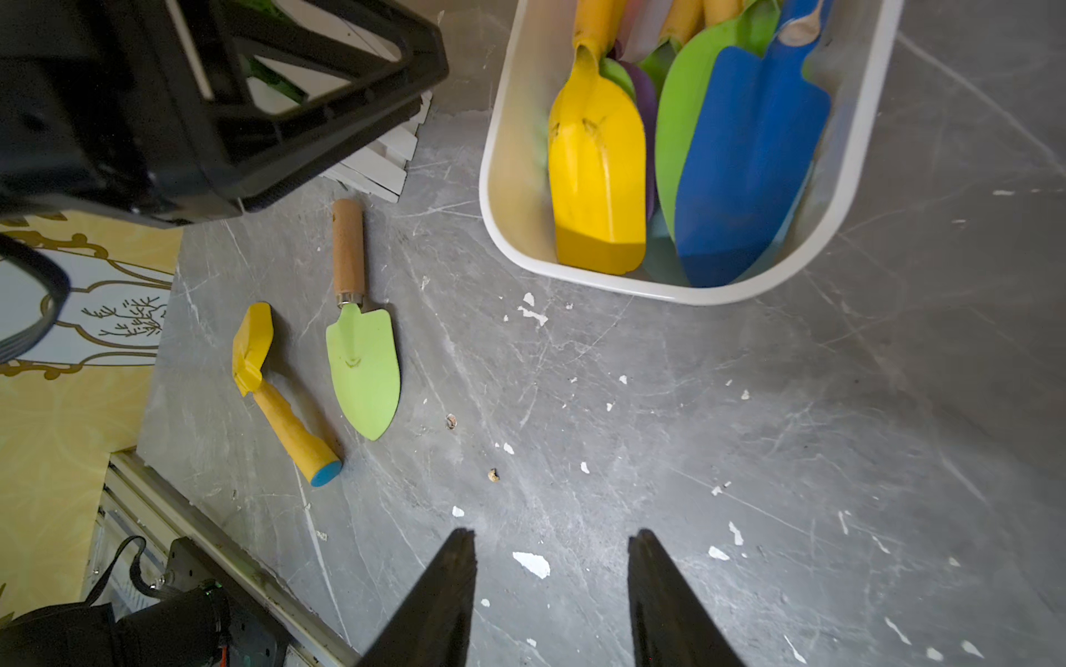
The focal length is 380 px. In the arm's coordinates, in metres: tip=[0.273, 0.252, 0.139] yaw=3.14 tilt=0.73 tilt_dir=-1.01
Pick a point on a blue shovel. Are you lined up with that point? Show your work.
Blue shovel: at (750, 161)
Where the gripper would land if lowered vertically: (646, 461)
Offset right in the image: about 0.058 m
Offset up in the image: about 0.132 m
Image right, in the arm's axes = (cos(yaw), sin(yaw)) = (cos(3.14), sin(3.14)) = (-1.000, 0.002)
Image up, in the arm's axes = (-sin(yaw), cos(yaw)) = (-0.002, -1.000)
Move = offset right * image right + offset up * image up = 0.058 * (-1.000, 0.002) + 0.132 * (-0.002, -1.000) = (-0.058, -0.132) m
Target = tip + move = (0.273, 0.252) + (-0.058, -0.132) = (0.215, 0.120) m
Length of the move = sqrt((-0.058)^2 + (-0.132)^2) = 0.144 m
Lined up (within 0.02 m)? 0.144 >= 0.02, so no
